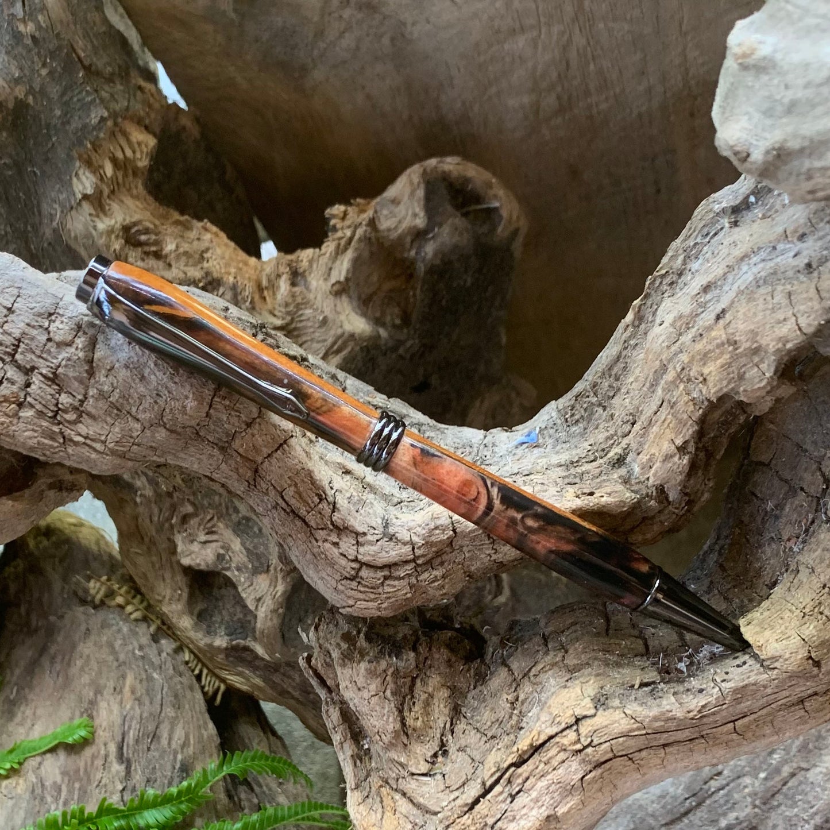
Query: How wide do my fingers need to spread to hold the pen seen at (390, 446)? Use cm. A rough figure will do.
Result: 1 cm.
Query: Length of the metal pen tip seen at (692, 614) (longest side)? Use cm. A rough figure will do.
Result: 2 cm.
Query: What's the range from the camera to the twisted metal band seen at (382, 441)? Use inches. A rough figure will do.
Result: 7 in.
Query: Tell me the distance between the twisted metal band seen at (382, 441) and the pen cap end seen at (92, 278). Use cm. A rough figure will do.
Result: 6 cm.
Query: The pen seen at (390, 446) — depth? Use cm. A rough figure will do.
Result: 19 cm.
